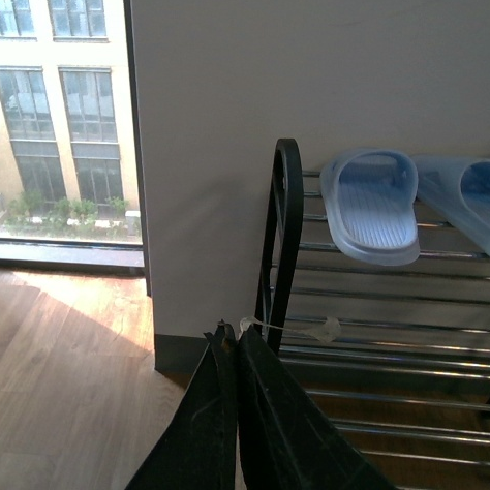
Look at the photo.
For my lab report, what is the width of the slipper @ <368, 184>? That'd be about 89 mm.
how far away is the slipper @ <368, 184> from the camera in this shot 491 mm from the camera.
